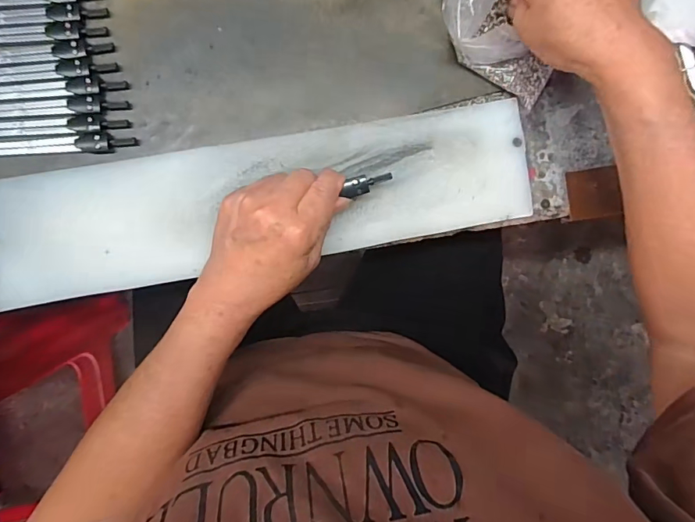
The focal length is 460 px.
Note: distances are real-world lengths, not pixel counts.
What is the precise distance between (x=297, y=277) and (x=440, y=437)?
13.1 cm

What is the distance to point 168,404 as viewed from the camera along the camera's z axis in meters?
0.301

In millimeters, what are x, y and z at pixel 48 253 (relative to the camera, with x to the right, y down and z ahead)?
(-214, -5, 329)

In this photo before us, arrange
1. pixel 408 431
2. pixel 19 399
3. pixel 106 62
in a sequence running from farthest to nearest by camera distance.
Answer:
pixel 19 399, pixel 106 62, pixel 408 431

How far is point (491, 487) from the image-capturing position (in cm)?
23.3

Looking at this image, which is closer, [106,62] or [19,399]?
[106,62]

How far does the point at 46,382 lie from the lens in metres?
0.930

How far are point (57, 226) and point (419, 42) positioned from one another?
0.997 feet

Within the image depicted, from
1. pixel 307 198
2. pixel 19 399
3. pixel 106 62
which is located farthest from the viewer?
pixel 19 399

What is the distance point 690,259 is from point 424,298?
23.1 cm

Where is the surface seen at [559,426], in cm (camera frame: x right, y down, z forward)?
(44.3, 34.5, 97.7)

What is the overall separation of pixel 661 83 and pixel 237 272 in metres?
0.279

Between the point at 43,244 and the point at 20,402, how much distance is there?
751 mm

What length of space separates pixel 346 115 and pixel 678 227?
23.2 centimetres

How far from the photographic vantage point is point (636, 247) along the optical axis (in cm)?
29.8

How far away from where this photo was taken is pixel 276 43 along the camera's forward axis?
351mm

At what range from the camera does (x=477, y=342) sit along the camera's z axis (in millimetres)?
462

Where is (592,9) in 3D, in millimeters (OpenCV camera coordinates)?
(149, -153, 280)

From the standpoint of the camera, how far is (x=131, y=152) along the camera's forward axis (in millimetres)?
341

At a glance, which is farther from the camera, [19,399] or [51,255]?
[19,399]

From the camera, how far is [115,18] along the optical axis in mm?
338

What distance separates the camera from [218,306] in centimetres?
30.3
